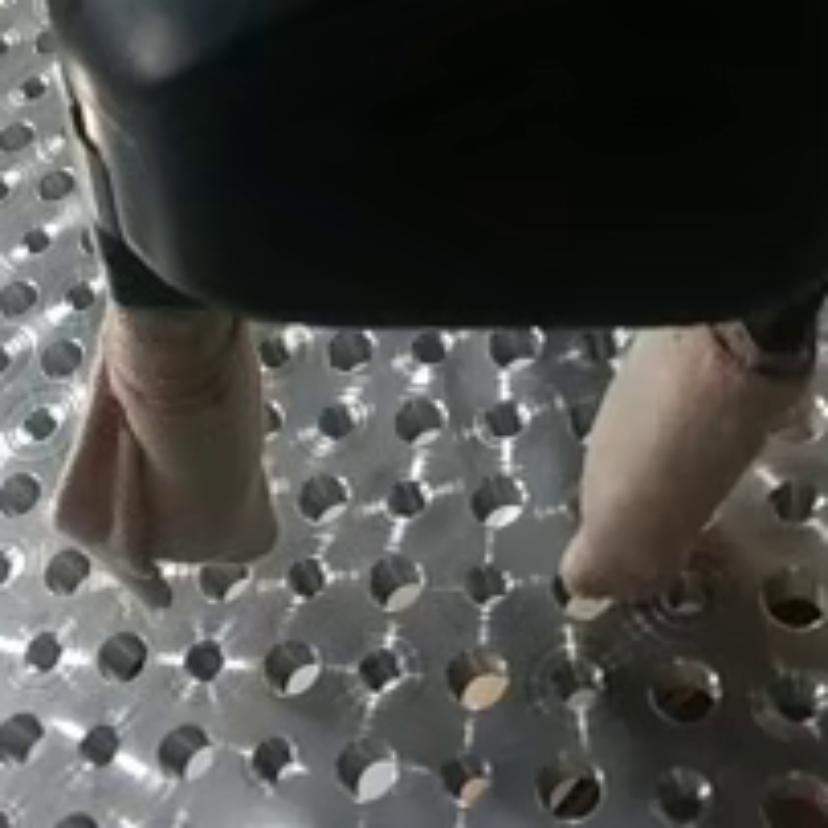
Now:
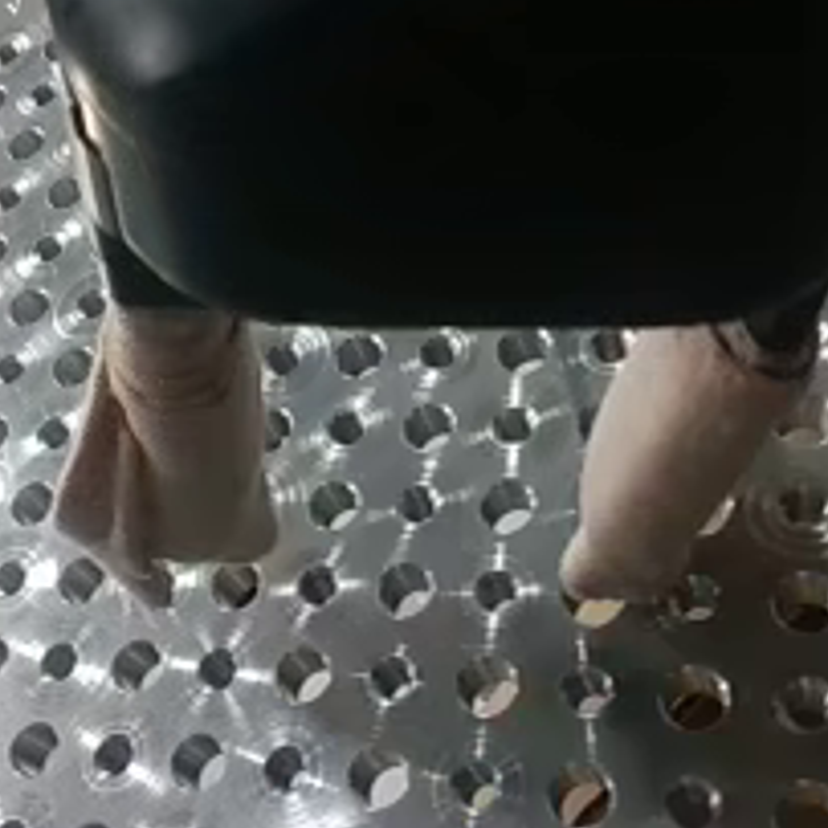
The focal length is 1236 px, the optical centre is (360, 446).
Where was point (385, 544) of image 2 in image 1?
[375, 537]
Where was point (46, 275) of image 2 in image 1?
[35, 267]
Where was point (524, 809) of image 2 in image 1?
[513, 801]
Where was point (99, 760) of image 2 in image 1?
[85, 751]
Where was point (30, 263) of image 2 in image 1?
[18, 255]
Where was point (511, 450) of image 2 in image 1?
[502, 445]
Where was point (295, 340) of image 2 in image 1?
[287, 334]
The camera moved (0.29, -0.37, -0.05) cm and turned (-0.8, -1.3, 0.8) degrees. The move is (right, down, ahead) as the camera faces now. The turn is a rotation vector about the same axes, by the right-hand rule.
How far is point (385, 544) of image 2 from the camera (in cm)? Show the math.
In image 1: (375, 537)
Lens distortion: small
With the camera's turn undone = (375, 537) rotated by (0.8, 1.3, -0.8) degrees = (404, 519)
Disparity in y = 519 - 544 = -25 px
Pixels from centre = 519 - 446 = 73 px
Depth = (focal length · move down - pixels from centre · move ahead) / disparity = (1236 · (-0.37) - 73 · (-0.05)) / (-25) = (-457.32 - (-3.65)) / (-25) = -453.67 / (-25) = 18.1 cm
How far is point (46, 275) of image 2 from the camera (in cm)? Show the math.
In image 1: (35, 267)
Lens distortion: small
With the camera's turn undone = (35, 267) rotated by (0.8, 1.3, -0.8) degrees = (62, 255)
Disparity in y = 255 - 275 = -20 px
Pixels from centre = 255 - 446 = -191 px
Depth = (focal length · move down - pixels from centre · move ahead) / disparity = (1236 · (-0.37) - (-191) · (-0.05)) / (-20) = (-457.32 - 9.55) / (-20) = -466.87 / (-20) = 23.3 cm
